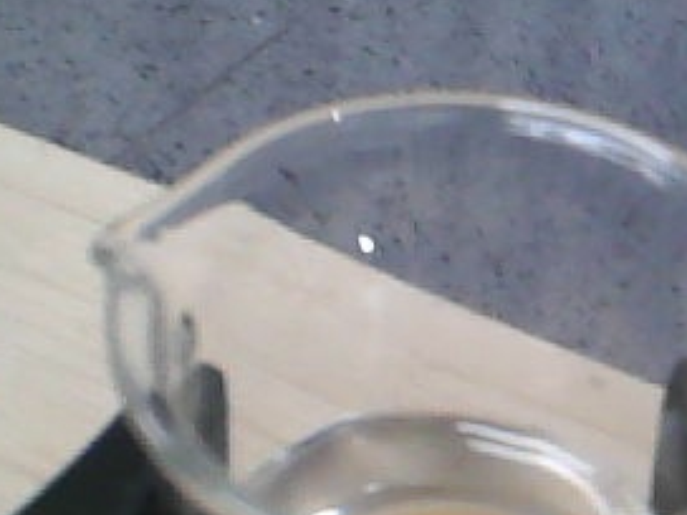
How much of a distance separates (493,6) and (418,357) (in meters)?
0.25

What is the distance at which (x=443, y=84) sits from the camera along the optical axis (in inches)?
13.24

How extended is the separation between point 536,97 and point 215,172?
243mm

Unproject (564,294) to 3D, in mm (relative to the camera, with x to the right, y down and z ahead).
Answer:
(22, 4, 122)

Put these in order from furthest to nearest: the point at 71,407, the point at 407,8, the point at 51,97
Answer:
1. the point at 407,8
2. the point at 51,97
3. the point at 71,407

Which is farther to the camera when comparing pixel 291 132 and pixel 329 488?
pixel 329 488

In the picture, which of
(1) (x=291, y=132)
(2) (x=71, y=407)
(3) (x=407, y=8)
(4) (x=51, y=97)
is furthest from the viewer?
(3) (x=407, y=8)

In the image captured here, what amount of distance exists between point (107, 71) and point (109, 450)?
244 millimetres

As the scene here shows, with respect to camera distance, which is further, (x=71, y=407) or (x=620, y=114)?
(x=620, y=114)

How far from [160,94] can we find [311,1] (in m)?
0.07

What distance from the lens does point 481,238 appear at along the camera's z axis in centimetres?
12.1

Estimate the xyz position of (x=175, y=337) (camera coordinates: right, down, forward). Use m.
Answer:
(-0.013, 0.006, 0.101)

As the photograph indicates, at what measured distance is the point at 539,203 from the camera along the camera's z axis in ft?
0.36

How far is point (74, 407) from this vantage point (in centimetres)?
21.2

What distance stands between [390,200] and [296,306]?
0.59 inches

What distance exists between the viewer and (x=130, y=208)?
0.26 m

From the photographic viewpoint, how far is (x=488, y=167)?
10.8 cm

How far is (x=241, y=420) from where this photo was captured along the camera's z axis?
0.12 metres

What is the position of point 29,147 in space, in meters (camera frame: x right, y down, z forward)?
(-0.066, -0.024, 0.269)

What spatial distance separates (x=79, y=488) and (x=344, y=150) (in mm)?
34

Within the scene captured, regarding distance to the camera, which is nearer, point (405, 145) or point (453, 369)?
point (405, 145)

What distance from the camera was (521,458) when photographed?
0.15 metres

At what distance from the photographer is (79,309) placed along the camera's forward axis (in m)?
0.23
